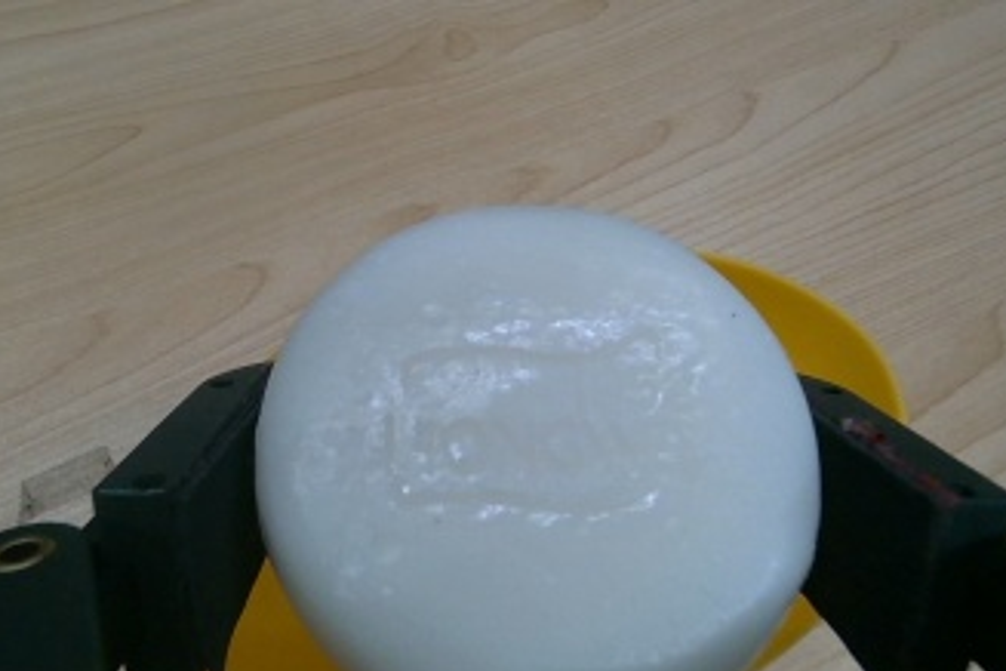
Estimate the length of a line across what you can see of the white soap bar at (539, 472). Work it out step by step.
Actual size ≈ 6.2 cm
Opposite edges: (259, 472), (816, 472)
Size in pixels = 816 - 259 = 557 px
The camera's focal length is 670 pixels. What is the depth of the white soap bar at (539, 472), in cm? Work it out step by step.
Distance = focal length * actual size / size in pixels = 670 * 6.2 / 557 = 7.5 cm
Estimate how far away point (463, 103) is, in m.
0.211
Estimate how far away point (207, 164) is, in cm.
19.6
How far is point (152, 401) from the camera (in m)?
0.163
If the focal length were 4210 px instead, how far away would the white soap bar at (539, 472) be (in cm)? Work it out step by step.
Distance = focal length * actual size / size in pixels = 4210 * 6.2 / 557 = 46.9 cm
